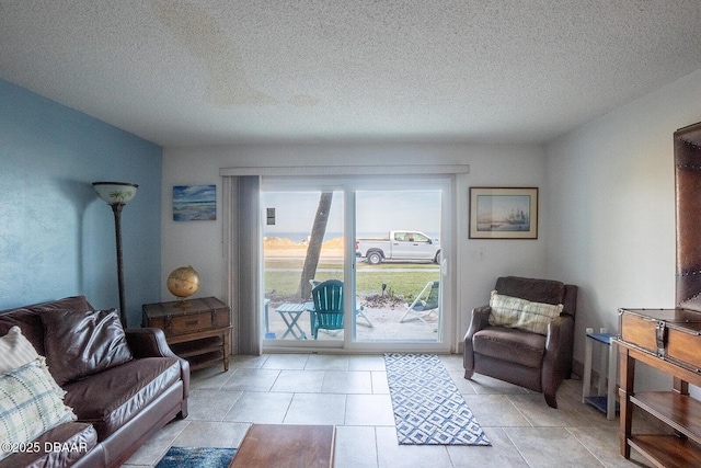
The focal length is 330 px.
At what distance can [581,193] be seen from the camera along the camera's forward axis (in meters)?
3.16

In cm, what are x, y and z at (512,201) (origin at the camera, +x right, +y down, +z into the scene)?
(184, -37, 372)

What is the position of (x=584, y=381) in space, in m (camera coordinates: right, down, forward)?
(1.94, 1.23, 2.71)

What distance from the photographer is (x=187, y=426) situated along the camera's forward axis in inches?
93.5

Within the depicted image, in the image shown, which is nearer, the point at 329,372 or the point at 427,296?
the point at 329,372

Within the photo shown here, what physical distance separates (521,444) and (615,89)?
253cm

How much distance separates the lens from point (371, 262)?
3885 mm

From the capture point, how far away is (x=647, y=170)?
2.43m

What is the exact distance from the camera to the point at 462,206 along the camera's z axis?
3750mm

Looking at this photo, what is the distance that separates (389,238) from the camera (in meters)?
3.87

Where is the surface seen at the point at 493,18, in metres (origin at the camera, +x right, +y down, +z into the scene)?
(0.67, -1.01, 1.53)

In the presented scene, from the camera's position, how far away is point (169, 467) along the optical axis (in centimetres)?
195

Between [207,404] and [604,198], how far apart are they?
3796 mm

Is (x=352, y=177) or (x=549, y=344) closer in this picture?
(x=549, y=344)

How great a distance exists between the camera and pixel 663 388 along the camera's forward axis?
2.28 meters

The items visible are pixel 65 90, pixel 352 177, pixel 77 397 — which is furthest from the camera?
pixel 352 177

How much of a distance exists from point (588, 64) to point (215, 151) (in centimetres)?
355

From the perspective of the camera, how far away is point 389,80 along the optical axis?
7.09ft

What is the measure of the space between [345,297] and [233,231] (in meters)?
1.50

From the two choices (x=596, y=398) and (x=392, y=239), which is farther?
(x=392, y=239)

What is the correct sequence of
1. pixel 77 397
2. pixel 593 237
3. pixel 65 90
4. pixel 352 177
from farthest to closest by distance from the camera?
pixel 352 177 → pixel 593 237 → pixel 65 90 → pixel 77 397

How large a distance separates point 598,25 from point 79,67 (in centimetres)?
290

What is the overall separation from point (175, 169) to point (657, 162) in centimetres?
452
